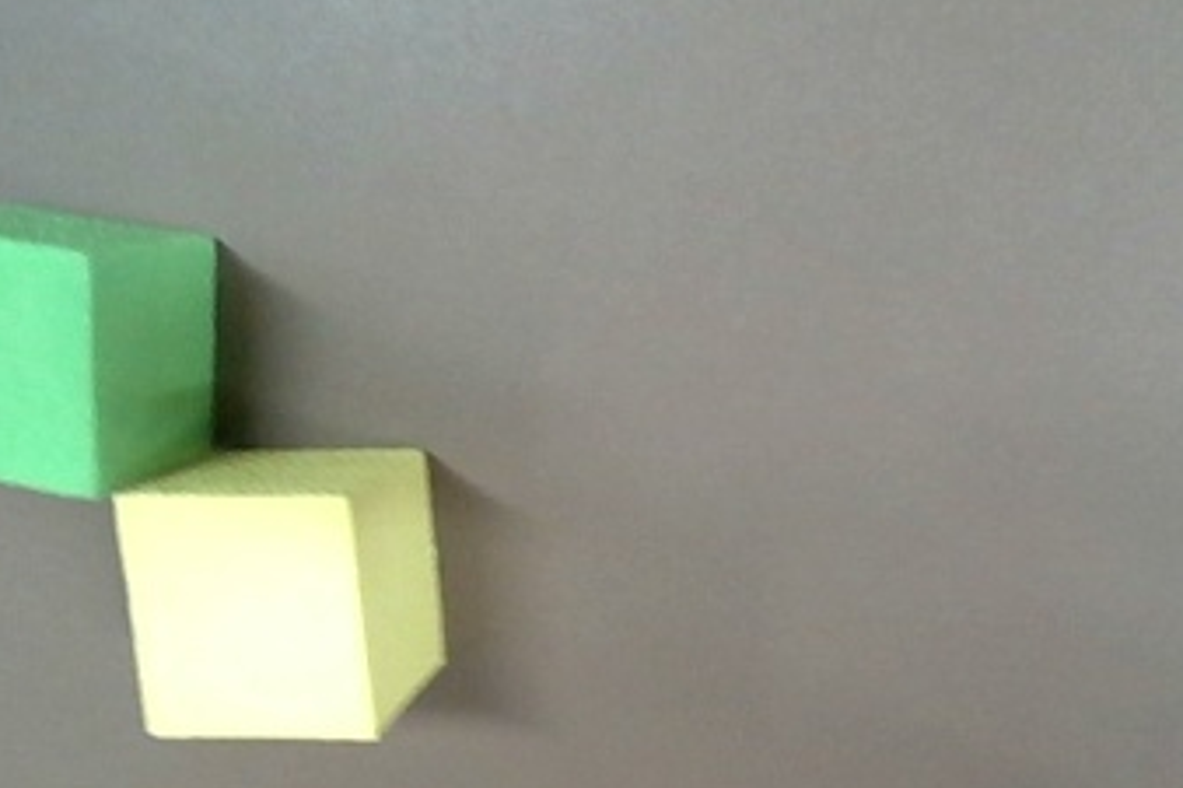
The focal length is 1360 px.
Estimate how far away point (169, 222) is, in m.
0.368
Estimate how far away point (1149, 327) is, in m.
0.352
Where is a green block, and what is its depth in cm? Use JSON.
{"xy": [29, 348], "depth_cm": 32.1}
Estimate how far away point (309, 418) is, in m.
0.380
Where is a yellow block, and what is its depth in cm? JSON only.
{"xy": [281, 593], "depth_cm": 33.3}
